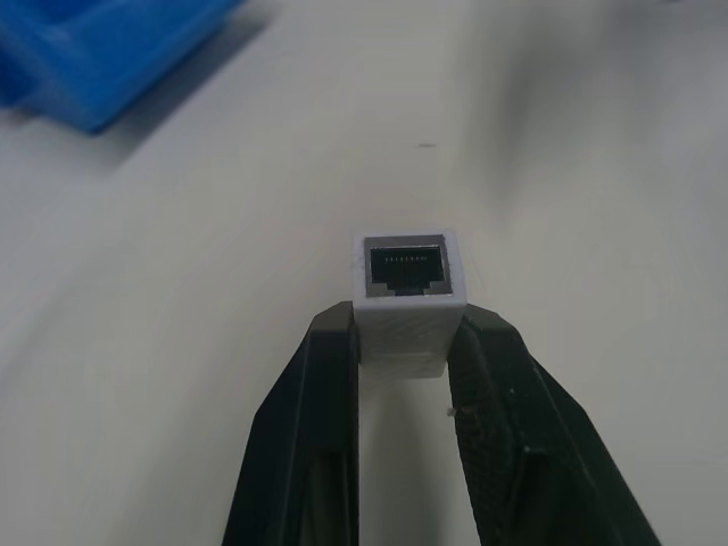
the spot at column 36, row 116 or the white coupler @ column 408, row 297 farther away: spot at column 36, row 116
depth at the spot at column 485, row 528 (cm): 7.2
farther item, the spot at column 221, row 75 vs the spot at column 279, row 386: spot at column 221, row 75
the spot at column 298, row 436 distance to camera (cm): 6.3
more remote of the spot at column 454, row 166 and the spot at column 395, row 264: spot at column 454, row 166
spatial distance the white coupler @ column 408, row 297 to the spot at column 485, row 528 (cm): 4.0
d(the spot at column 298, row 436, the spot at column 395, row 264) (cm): 3.7
